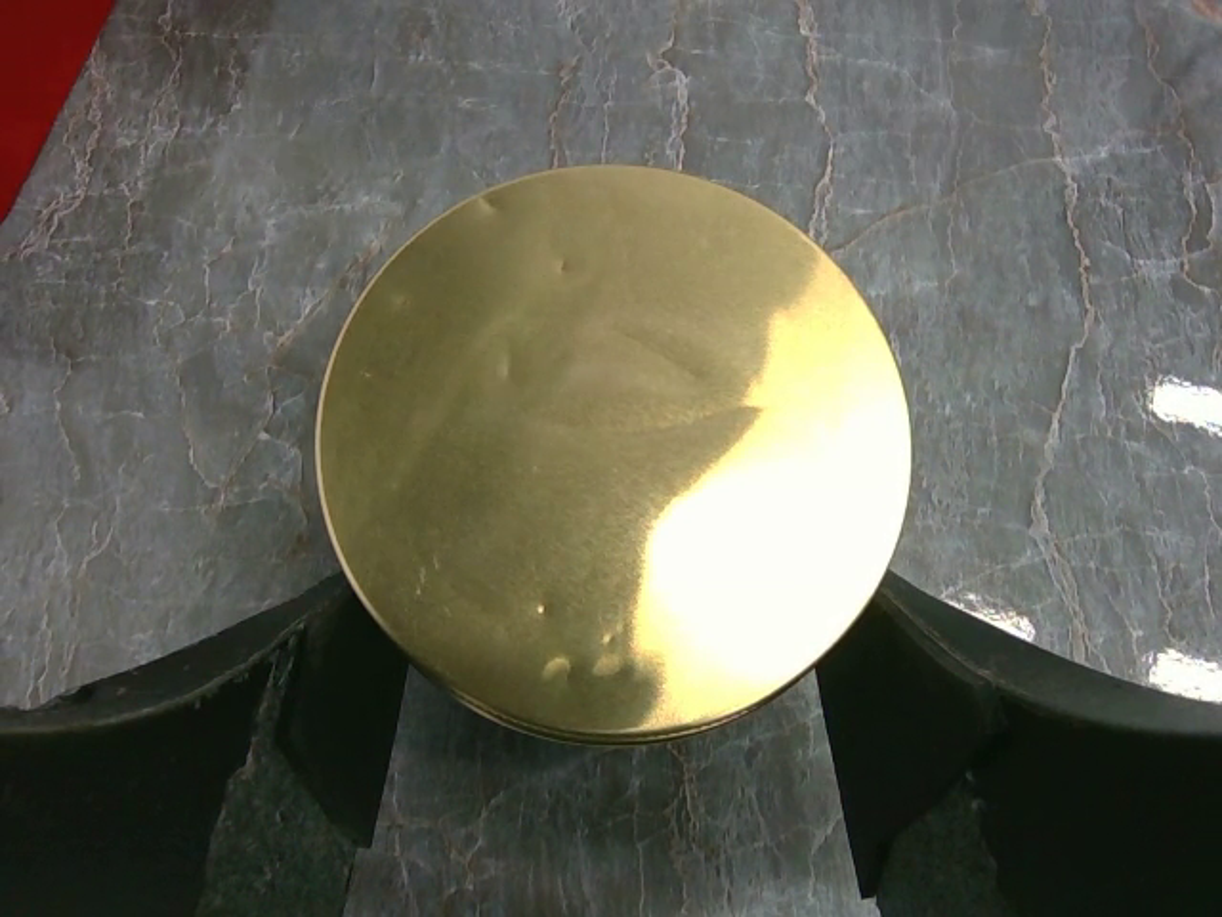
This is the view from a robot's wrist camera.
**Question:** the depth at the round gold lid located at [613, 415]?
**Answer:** around 10.1 centimetres

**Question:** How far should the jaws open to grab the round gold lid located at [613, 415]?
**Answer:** around 8.0 centimetres

